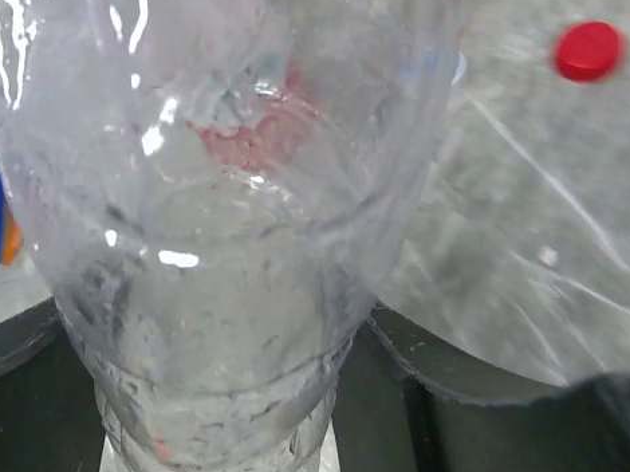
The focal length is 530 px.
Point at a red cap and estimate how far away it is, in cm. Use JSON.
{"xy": [590, 48], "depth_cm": 26.9}
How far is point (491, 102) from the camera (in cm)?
29.1
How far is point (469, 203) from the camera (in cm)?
27.6
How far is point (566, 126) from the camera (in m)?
0.27
